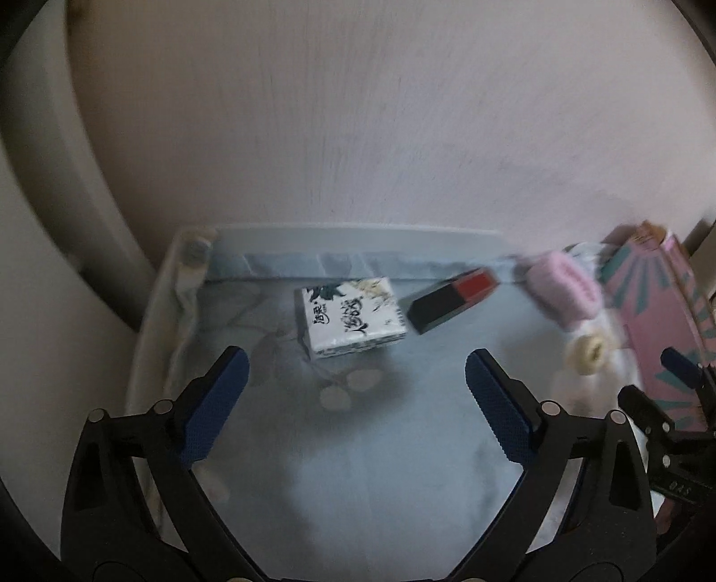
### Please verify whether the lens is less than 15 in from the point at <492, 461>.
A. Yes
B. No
A

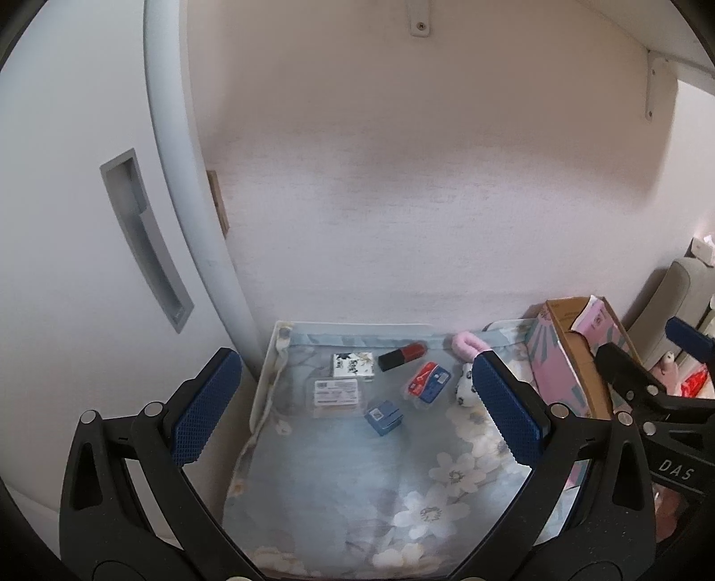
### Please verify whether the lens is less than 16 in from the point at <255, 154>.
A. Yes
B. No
A

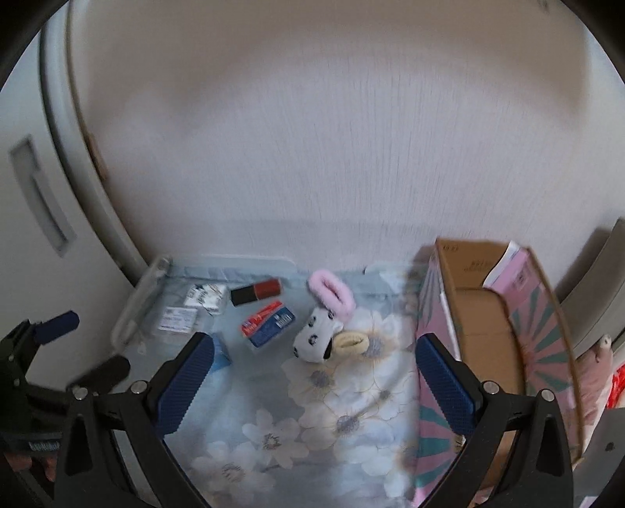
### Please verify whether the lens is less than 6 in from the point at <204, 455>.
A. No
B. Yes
A

